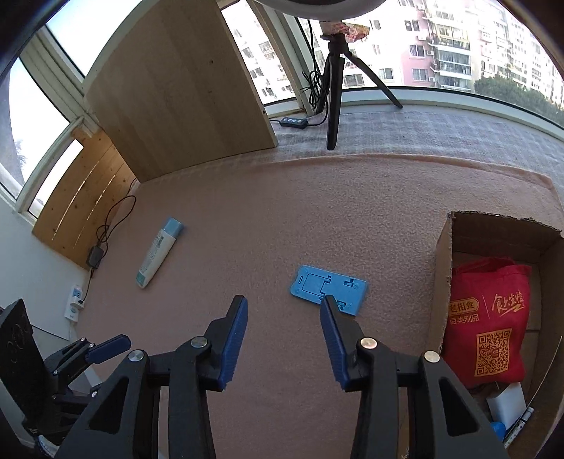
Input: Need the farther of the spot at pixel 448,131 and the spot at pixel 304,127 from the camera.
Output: spot at pixel 304,127
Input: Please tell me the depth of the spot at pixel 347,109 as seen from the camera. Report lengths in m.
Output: 0.375
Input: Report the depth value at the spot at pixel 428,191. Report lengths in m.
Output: 0.227
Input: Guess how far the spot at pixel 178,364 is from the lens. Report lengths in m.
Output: 0.063
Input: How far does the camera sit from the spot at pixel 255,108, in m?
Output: 0.330
